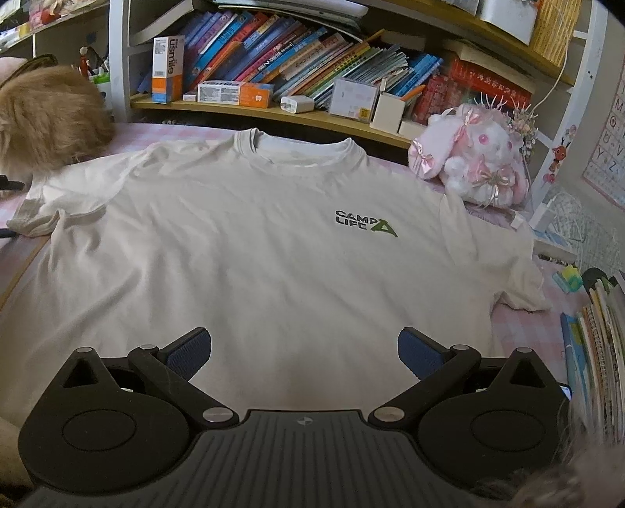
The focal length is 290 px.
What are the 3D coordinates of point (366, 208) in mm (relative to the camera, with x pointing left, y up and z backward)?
(-84, 68, -370)

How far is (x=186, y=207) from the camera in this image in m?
0.31

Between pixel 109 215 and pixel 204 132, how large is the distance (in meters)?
0.27

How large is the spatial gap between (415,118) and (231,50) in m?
0.40

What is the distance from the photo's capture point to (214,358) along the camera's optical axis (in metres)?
0.20

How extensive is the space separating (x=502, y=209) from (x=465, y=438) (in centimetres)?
55.3

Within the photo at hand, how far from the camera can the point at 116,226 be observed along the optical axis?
0.27m

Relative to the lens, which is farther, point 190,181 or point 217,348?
point 190,181

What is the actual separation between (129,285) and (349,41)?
1.843 ft

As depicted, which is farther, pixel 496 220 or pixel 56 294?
pixel 496 220

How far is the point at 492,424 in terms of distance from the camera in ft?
0.15

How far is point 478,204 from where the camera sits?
0.44 meters

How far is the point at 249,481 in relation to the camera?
0.04 m

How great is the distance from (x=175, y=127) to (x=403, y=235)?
46.0 cm

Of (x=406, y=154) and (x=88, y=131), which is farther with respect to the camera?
(x=406, y=154)

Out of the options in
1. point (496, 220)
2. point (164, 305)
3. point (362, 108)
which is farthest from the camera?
point (362, 108)

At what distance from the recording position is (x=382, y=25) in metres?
0.43

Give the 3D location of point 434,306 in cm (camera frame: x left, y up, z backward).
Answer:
(-13.0, -4.5, -26.5)

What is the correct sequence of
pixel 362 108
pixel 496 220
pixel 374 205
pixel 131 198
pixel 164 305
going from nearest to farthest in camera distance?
pixel 164 305, pixel 131 198, pixel 374 205, pixel 496 220, pixel 362 108

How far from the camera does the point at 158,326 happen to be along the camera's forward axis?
0.20 meters

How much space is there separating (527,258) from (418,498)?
47.0cm

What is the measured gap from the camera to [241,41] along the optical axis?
17.78 inches

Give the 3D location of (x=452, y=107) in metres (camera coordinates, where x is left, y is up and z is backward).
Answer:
(-0.303, 0.309, -0.474)
